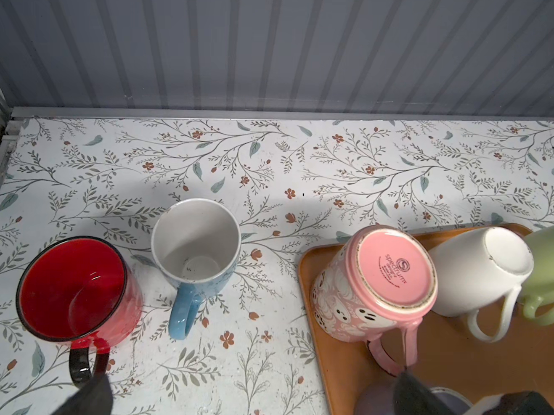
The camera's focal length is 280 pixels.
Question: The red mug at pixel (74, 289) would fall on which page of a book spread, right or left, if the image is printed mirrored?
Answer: right

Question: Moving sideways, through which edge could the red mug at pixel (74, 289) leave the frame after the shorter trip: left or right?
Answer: left

